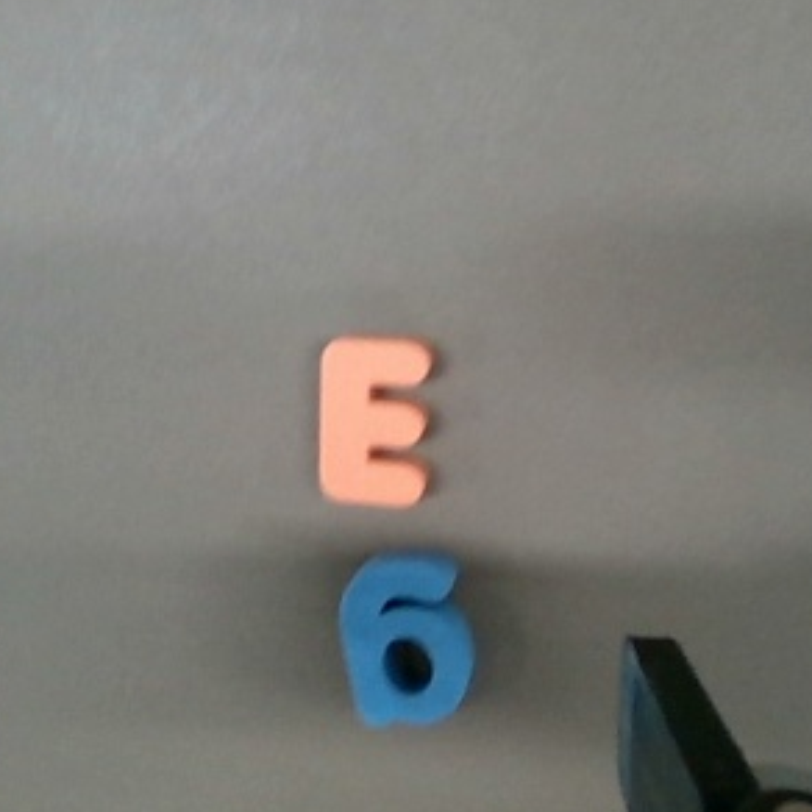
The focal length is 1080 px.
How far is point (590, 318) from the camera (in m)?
0.20
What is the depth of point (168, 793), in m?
0.23
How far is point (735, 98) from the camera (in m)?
0.20
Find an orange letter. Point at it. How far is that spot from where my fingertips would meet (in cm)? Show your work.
Where the fingertips would meet: at (305, 686), depth ≈ 16.4 cm
Orange letter: at (368, 426), depth ≈ 20.7 cm
Ahead = object depth - fingertip depth = 20.7 - 16.4 = 4.3 cm
Right of the fingertips ≈ 0.9 cm
Down from the fingertips ≈ -3.4 cm
Distance = √(ahead² + right² + down²) = √(4.3² + 0.9² + (-3.4)²) = 5.6 cm
